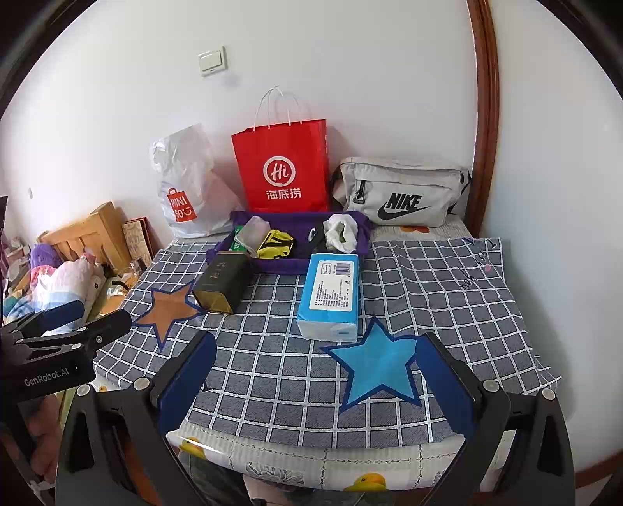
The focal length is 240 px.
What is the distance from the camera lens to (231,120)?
1.955ft

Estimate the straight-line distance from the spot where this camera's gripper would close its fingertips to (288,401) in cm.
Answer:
23.1

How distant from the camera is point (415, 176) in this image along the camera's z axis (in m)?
0.548

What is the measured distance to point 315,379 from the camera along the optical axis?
32.0 centimetres

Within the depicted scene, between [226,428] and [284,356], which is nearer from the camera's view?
[226,428]

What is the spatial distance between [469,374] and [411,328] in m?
0.305

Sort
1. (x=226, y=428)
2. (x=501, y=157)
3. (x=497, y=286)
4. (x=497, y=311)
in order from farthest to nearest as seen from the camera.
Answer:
(x=501, y=157) > (x=497, y=286) > (x=497, y=311) > (x=226, y=428)

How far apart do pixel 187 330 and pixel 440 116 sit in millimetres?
841

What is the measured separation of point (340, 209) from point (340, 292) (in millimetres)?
365

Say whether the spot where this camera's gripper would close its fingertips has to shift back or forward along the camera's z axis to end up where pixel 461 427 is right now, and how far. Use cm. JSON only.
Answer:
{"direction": "back", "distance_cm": 7.1}

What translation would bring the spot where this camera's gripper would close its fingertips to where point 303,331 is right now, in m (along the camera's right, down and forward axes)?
(-0.021, 0.066, 0.232)

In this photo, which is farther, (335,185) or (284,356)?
(335,185)

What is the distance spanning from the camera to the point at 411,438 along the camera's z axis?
23.3cm

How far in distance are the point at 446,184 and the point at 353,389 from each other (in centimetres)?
54.2

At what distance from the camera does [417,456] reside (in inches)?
8.35

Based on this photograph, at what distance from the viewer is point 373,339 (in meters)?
0.361

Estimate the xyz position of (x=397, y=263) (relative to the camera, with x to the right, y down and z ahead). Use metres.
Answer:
(0.173, -0.004, 0.494)

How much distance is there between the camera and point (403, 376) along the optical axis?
30.2cm

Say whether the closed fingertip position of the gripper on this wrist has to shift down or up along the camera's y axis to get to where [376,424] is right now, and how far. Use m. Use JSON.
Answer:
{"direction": "down", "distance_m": 0.170}

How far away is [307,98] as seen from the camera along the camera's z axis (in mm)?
553

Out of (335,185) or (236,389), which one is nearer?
(236,389)

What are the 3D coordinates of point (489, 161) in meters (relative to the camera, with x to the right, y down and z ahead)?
(0.531, -0.319, 0.545)

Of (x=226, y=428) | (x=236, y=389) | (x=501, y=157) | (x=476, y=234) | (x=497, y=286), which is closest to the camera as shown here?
(x=226, y=428)

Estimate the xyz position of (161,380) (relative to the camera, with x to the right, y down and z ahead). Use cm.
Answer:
(-5.6, 4.2, 6.6)

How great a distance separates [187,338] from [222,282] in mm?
127

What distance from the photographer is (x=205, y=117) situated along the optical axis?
1.928 feet

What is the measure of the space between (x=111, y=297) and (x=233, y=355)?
0.818 meters
